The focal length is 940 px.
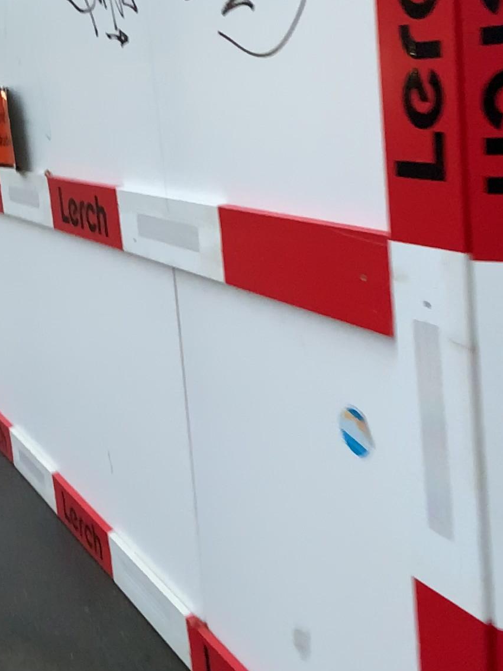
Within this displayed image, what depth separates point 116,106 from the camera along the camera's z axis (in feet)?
6.77

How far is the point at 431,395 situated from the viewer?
1253mm

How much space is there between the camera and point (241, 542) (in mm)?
1957

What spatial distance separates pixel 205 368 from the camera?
1930 millimetres

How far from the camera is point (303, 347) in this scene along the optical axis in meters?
1.56

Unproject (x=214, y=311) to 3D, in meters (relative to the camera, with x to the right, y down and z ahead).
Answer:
(-0.07, -0.05, 1.83)

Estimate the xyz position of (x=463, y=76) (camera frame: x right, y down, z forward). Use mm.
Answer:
(244, -298, 1068)

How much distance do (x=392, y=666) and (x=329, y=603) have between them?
17cm

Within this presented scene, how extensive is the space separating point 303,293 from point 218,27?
0.49m

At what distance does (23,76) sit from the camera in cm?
261

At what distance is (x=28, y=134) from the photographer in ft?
8.85

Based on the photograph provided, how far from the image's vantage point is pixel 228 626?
210cm

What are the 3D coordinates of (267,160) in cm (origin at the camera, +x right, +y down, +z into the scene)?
(3, -29, 153)

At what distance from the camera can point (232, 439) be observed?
1.89 m
